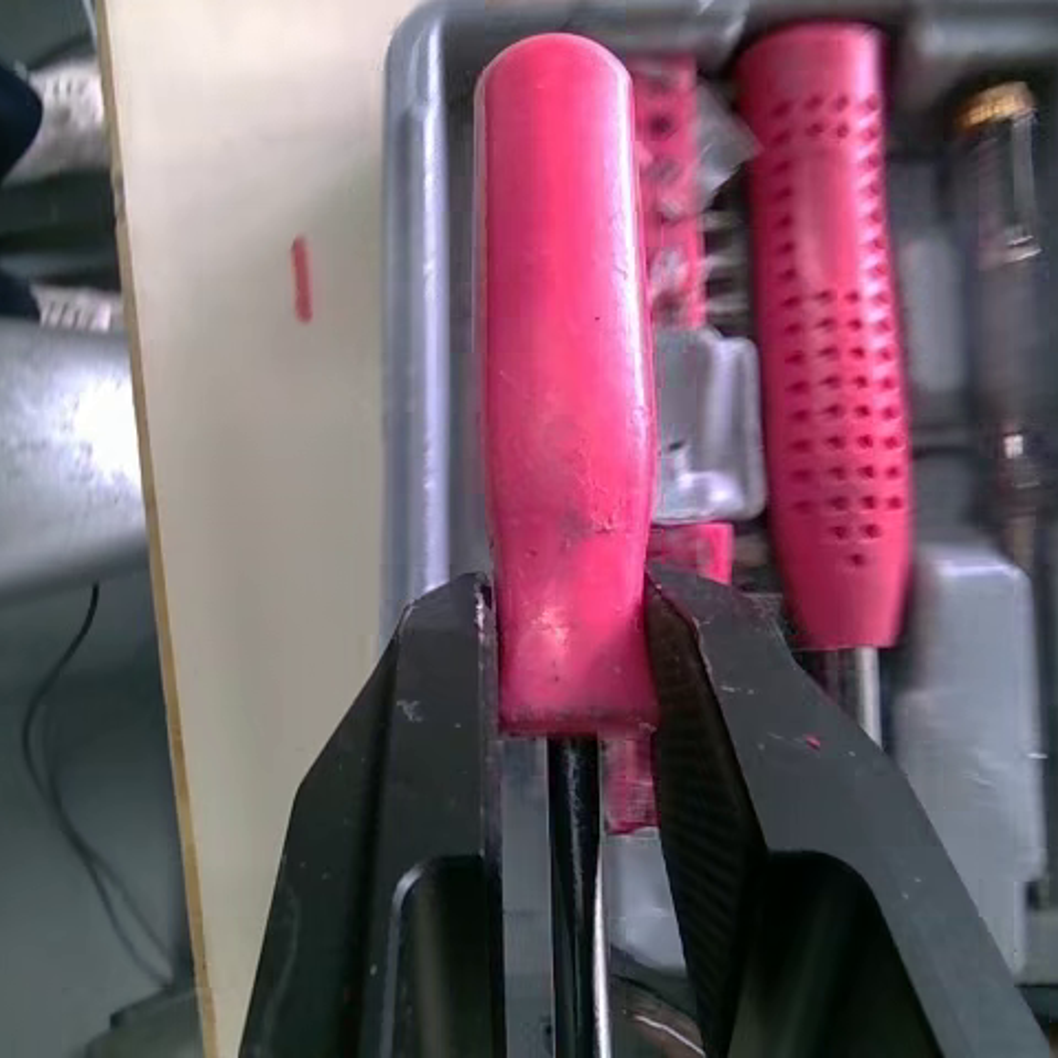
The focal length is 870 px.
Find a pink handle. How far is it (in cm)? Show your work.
Pixel: (810, 78)
Opposite edges: (759, 341), (897, 331)
Span in pixels = √((897 − 759)² + (341 − 331)²) = 138 px
Real span ≈ 2.1 cm
Distance = focal length × real span / span in pixels = 870 × 2.1 / 138 = 13.2 cm
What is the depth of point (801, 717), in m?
0.07
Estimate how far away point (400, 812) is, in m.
0.06
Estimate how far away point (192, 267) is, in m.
0.15
